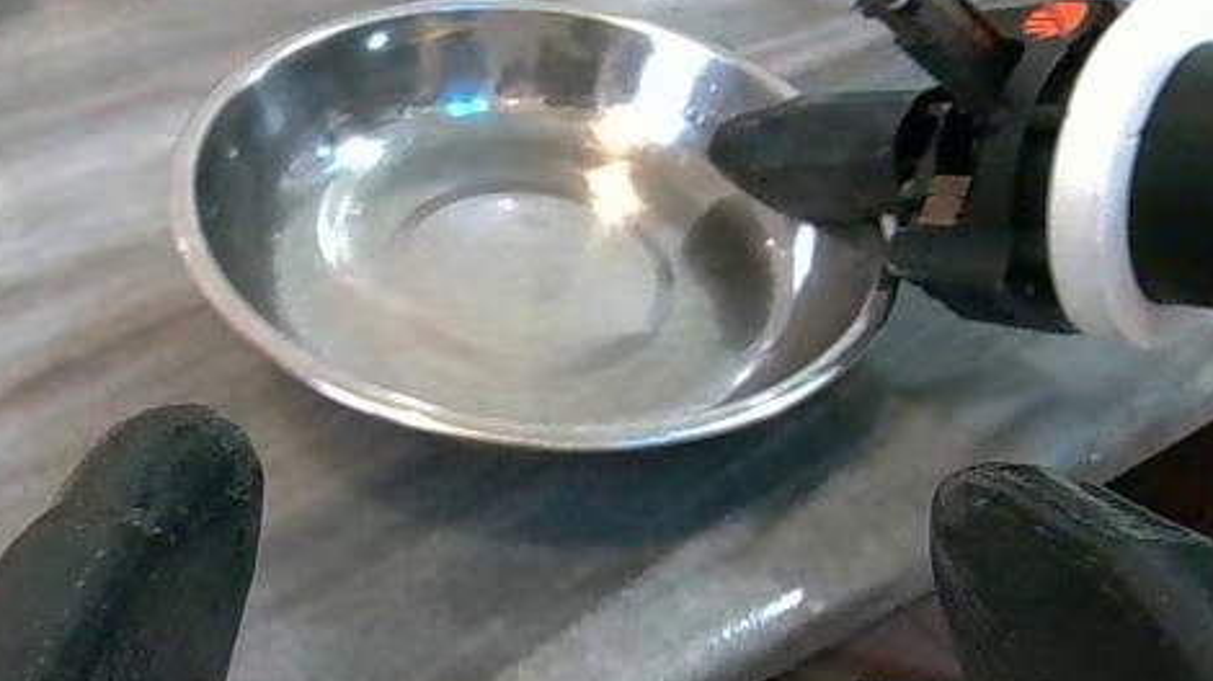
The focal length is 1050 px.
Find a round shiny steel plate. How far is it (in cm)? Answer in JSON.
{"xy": [458, 210], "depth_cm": 29.7}
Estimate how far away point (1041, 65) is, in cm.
20.5
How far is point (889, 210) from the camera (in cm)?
24.3
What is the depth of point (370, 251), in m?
0.282
